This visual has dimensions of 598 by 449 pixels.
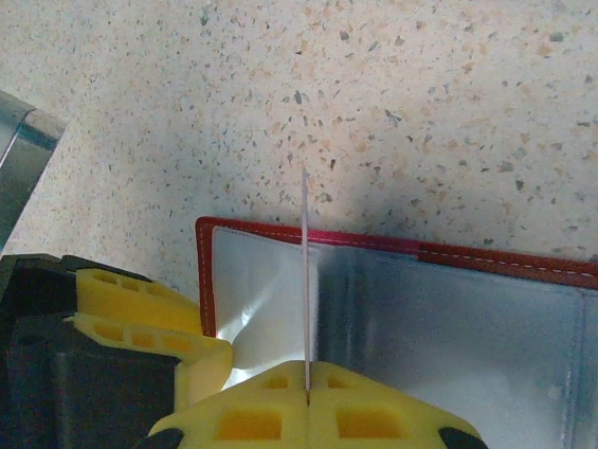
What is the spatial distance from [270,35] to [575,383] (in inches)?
5.80

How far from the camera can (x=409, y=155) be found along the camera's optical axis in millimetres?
123

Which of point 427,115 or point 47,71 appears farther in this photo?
point 47,71

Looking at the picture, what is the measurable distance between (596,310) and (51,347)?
139 millimetres

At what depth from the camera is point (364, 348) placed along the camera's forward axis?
0.129 metres

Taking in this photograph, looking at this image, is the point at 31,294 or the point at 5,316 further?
the point at 31,294

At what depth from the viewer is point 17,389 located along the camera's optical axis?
11.5 centimetres

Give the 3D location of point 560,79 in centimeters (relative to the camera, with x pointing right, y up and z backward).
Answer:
(6.2, 3.4, -9.7)

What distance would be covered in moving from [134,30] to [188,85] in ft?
0.211

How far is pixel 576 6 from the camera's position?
9.4cm

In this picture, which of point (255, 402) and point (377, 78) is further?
point (377, 78)

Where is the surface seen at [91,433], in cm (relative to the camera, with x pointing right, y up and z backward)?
(-6.2, -6.3, -12.2)

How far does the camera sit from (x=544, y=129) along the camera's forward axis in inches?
3.92

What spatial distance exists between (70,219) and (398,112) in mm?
266

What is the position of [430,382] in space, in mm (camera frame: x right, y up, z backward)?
(36, -44, -113)

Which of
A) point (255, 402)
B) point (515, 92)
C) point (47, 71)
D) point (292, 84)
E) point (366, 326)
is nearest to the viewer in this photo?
point (255, 402)

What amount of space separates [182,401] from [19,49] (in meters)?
0.369

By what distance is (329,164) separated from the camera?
5.64 inches

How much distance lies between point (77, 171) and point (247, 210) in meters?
0.178

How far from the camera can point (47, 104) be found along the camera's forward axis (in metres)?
0.322

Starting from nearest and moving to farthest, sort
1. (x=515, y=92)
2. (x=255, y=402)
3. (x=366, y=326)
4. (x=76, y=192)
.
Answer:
1. (x=255, y=402)
2. (x=515, y=92)
3. (x=366, y=326)
4. (x=76, y=192)

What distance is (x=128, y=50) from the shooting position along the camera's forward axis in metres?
0.234

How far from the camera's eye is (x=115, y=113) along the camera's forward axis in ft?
0.809
